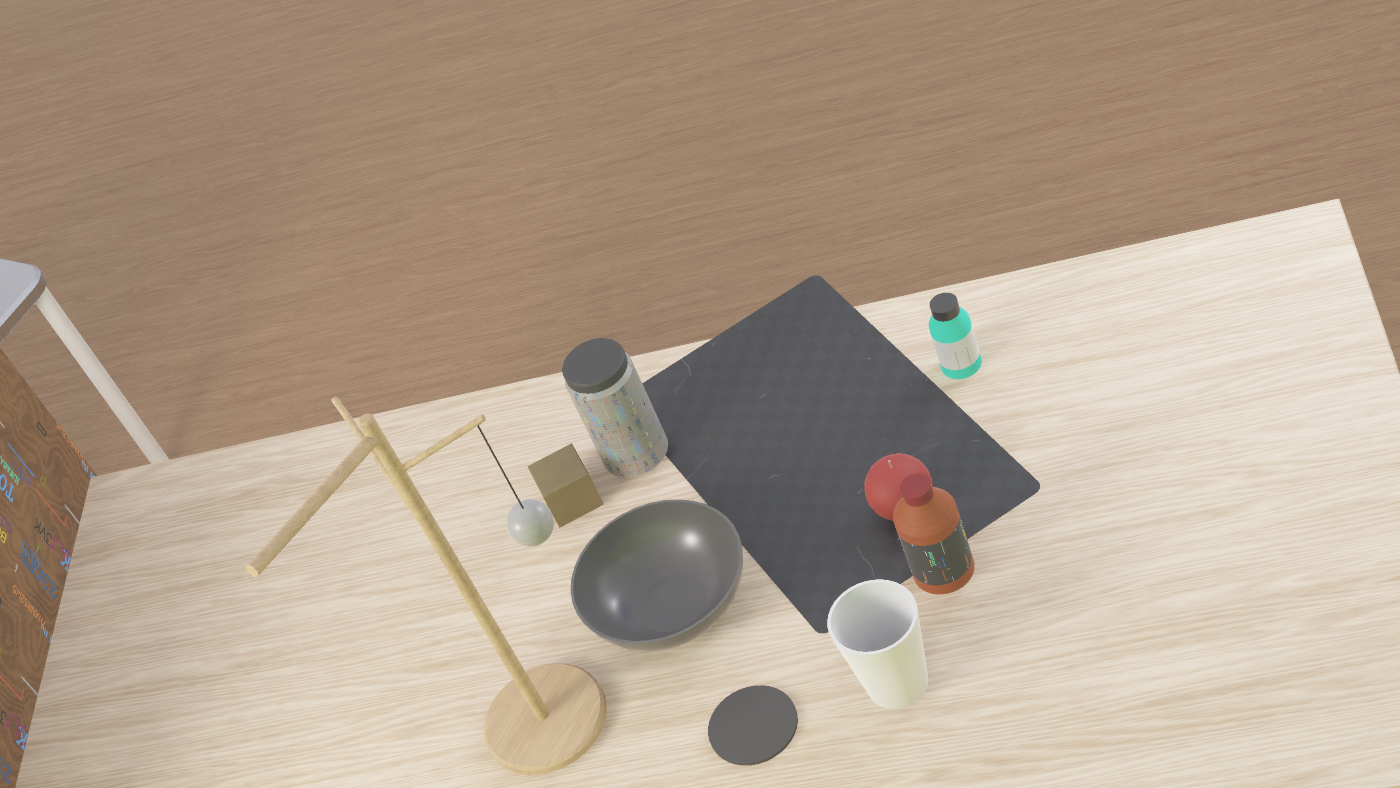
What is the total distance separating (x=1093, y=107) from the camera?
348.4 cm

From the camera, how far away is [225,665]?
229.1 cm

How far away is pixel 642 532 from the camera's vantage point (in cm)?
219.9

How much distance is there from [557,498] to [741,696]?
0.331 meters

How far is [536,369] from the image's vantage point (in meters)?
3.445

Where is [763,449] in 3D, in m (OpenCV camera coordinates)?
(0.068, 0.060, 2.276)

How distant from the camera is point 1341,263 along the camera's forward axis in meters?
2.217

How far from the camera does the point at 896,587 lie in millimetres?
1964

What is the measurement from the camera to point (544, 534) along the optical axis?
6.177ft

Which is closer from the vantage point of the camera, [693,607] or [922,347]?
[693,607]

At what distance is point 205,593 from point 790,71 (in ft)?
5.807

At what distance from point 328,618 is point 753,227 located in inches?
56.12

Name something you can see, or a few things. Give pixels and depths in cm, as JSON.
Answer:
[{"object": "coaster", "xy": [752, 725], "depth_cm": 203.1}, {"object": "bottle", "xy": [953, 337], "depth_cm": 221.7}]

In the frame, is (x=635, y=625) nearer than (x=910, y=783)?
No

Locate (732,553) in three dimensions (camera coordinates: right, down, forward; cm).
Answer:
(3.3, 16.2, 214.6)

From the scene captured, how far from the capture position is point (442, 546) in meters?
1.904

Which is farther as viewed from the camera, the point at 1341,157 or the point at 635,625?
the point at 1341,157

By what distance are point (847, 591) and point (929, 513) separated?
11.2 centimetres
